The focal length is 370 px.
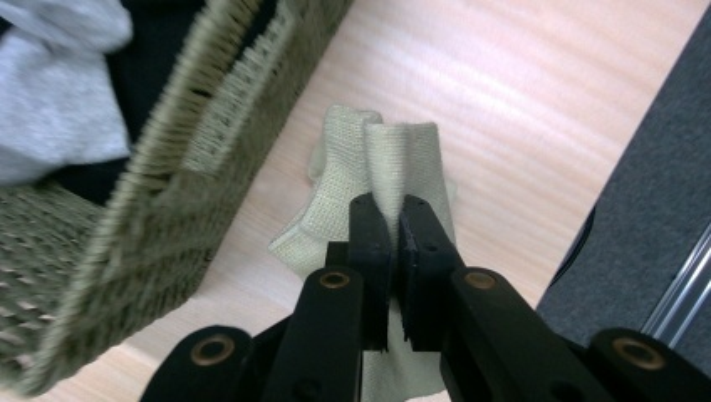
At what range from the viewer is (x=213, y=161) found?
0.159 meters

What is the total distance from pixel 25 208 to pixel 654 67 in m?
0.398

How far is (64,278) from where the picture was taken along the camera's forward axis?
0.185 meters

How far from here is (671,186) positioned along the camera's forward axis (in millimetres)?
869

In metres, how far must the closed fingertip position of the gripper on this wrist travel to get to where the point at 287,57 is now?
0.104

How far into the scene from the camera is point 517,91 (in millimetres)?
222

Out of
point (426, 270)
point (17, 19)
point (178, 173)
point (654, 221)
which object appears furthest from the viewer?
point (654, 221)

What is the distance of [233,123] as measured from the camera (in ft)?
0.526

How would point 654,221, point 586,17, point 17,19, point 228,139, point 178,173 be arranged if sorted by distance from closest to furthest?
point 178,173, point 228,139, point 17,19, point 586,17, point 654,221

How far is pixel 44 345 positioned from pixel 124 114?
0.484 ft

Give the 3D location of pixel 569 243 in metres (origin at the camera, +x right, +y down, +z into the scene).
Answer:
(0.134, 0.027, 0.226)

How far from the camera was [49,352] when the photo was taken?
0.120 m

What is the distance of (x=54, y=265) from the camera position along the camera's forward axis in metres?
0.191

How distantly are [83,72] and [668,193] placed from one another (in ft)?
3.700

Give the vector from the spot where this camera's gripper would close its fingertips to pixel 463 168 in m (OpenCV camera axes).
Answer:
(0.059, -0.027, 0.113)

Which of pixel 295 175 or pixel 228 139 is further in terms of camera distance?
pixel 295 175

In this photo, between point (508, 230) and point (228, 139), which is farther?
point (508, 230)

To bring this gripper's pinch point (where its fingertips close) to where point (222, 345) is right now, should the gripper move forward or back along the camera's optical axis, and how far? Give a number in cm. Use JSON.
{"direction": "back", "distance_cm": 5.9}

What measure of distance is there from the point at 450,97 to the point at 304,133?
9.3 cm

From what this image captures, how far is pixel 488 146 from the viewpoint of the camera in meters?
0.225

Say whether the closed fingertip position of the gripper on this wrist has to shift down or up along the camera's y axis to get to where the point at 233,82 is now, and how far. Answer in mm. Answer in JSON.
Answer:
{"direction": "up", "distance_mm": 54}

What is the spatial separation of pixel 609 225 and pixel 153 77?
1.004m

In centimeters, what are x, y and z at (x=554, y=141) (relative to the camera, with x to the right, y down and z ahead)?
(12.3, -3.6, 22.3)

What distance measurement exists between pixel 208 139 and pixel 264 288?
121 millimetres

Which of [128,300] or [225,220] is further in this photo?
[225,220]

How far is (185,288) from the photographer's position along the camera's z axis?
215mm

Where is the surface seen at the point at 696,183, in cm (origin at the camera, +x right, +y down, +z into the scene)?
(81.8, -4.1, 86.7)
